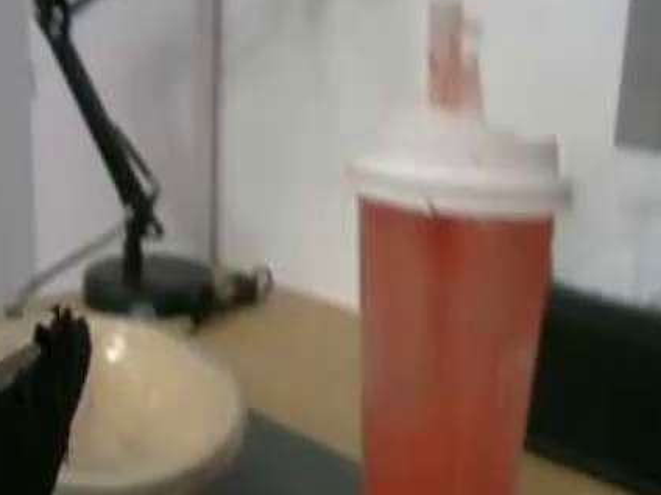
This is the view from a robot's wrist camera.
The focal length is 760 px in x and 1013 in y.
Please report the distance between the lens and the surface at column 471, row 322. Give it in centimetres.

26.8cm

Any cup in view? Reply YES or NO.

YES

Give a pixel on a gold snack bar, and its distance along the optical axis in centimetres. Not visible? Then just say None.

None

